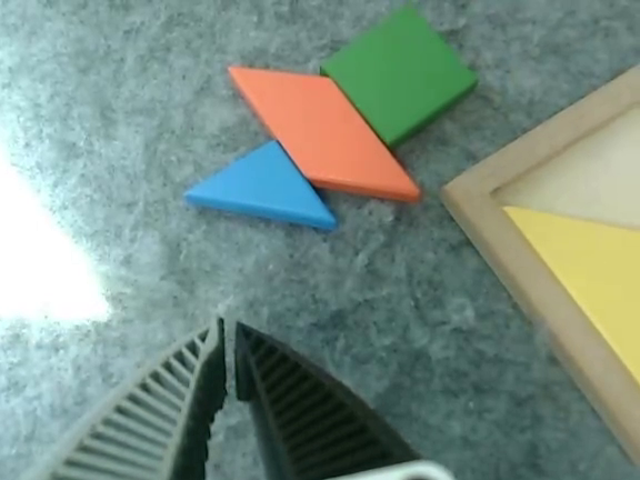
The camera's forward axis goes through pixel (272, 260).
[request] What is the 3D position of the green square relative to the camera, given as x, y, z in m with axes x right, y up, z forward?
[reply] (0.036, 0.054, 0.144)
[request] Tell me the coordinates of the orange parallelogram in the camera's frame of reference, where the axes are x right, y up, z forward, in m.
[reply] (0.015, 0.036, 0.143)
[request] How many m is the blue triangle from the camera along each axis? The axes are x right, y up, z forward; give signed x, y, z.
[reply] (-0.003, 0.020, 0.139)
